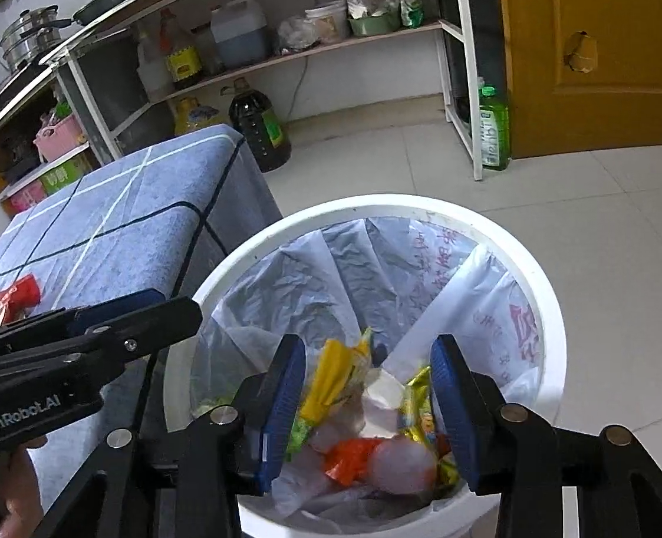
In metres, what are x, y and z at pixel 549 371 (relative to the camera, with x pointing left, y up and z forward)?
(-0.104, -0.051, 0.147)

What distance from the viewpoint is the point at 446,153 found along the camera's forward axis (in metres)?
1.03

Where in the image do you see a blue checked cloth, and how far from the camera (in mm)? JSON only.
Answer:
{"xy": [132, 207], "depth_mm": 360}

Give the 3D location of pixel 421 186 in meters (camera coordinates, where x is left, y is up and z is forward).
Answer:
(-0.245, 0.226, 0.956)

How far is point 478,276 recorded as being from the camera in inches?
9.09

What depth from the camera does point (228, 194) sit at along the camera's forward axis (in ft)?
1.27

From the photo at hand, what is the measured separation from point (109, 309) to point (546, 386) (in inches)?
8.73

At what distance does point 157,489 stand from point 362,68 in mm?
1286

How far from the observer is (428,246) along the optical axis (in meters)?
0.26

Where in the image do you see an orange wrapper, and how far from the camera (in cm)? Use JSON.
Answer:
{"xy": [353, 458], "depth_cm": 25.7}

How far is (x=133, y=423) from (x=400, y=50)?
1.25m

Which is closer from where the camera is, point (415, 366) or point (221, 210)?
point (415, 366)

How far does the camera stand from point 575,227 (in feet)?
2.31

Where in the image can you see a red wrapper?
(11, 301)

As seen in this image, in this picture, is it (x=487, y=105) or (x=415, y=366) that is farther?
(x=487, y=105)

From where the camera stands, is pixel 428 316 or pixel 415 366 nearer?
pixel 428 316

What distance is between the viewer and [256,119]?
1.11 meters

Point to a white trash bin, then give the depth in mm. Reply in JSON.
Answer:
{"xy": [544, 307], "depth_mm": 170}

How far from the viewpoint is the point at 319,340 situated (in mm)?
344

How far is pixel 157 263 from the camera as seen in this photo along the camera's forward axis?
0.871 ft

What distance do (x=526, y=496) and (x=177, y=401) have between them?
202 mm
